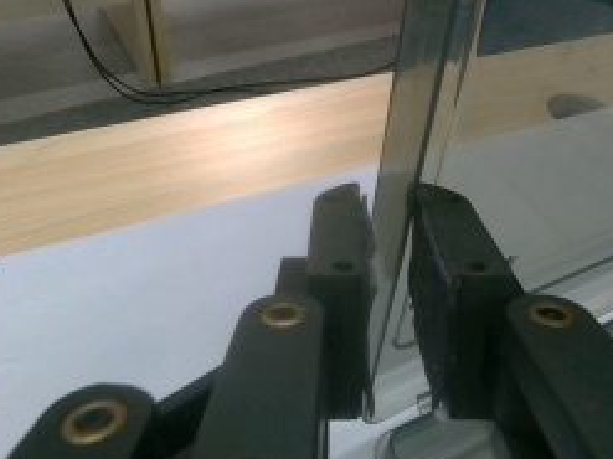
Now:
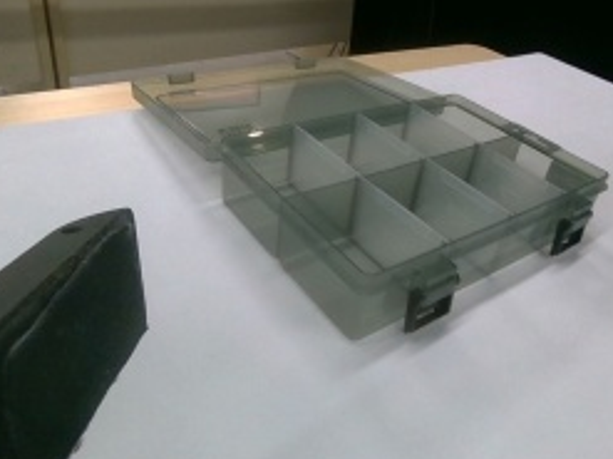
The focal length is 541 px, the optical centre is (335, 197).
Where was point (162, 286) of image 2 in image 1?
out of view
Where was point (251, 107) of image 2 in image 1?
hidden
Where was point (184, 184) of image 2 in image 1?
hidden
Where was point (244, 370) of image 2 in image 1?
out of view
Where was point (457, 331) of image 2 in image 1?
out of view
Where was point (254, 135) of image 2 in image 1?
hidden
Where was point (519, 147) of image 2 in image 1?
out of view
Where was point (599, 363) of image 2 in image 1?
out of view
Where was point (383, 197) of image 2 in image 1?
out of view
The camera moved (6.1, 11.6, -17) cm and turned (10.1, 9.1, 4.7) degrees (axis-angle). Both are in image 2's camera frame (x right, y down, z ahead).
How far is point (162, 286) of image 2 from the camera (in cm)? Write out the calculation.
Same point in image 1: out of view, so can't triangulate
Depth by eye ~ 25.3 cm
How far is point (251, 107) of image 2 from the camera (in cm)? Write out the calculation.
Same point in image 1: hidden, so can't triangulate
Depth by eye ~ 42.2 cm
